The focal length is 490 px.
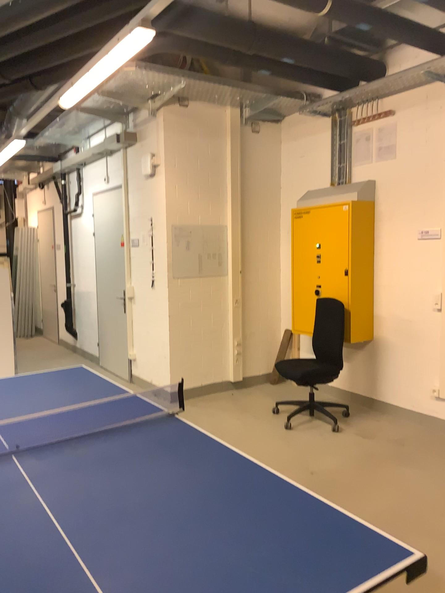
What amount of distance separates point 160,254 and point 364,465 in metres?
2.68

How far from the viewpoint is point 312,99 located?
4.77 metres

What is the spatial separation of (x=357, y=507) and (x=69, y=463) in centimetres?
188

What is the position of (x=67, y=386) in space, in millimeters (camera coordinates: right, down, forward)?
(-937, 589, 3002)

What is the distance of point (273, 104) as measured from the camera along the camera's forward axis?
193 inches

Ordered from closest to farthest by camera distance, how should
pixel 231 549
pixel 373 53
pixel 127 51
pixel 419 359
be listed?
pixel 231 549, pixel 127 51, pixel 373 53, pixel 419 359

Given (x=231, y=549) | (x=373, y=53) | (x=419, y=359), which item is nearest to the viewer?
(x=231, y=549)

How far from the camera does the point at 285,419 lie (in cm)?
456

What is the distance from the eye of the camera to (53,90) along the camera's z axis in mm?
4016

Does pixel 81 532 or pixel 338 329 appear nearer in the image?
pixel 81 532

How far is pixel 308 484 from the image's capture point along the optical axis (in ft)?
10.8

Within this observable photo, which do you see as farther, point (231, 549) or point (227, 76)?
point (227, 76)

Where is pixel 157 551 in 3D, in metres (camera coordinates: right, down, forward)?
(-0.17, 0.71, 1.34)

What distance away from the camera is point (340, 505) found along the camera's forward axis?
3.02 metres

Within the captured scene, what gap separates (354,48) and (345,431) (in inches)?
122

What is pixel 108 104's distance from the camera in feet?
15.2

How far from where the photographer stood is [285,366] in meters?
4.39

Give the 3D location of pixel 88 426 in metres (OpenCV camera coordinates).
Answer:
(-0.58, 0.59, 2.14)

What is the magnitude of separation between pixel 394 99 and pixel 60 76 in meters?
2.82

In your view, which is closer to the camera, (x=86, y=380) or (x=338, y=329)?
(x=86, y=380)

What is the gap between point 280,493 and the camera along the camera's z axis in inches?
64.3

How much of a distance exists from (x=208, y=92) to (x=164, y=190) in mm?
1008

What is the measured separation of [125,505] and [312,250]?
11.8 feet
